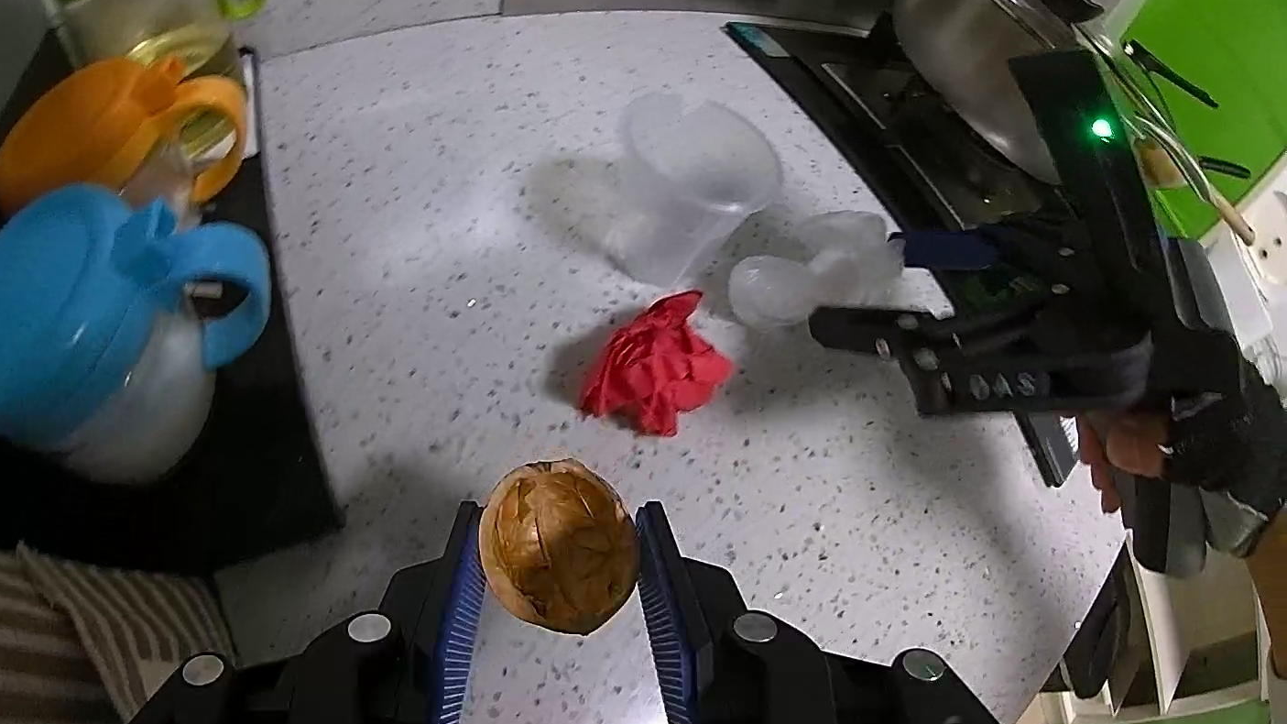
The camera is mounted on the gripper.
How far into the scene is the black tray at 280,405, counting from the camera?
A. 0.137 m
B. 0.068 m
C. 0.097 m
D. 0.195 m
D
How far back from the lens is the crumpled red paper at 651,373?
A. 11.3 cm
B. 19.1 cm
B
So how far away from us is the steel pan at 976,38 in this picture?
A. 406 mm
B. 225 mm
B
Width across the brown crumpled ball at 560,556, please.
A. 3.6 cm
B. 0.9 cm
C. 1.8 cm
A
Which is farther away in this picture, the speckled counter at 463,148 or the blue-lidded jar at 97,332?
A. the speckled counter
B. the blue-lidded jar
A
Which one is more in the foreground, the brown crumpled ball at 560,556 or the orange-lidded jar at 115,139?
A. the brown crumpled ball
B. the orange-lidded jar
A
